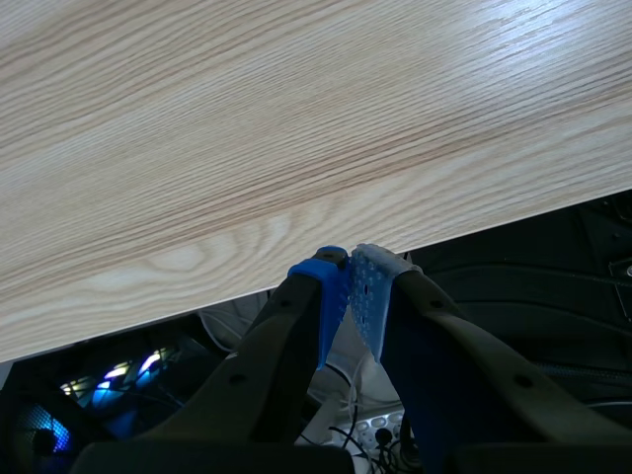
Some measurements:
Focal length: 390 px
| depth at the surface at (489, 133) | 16.7 cm. |
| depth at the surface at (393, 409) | 90.0 cm. |
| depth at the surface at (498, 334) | 37.6 cm. |
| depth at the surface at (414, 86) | 17.7 cm. |
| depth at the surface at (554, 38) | 16.0 cm. |
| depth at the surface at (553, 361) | 35.5 cm. |
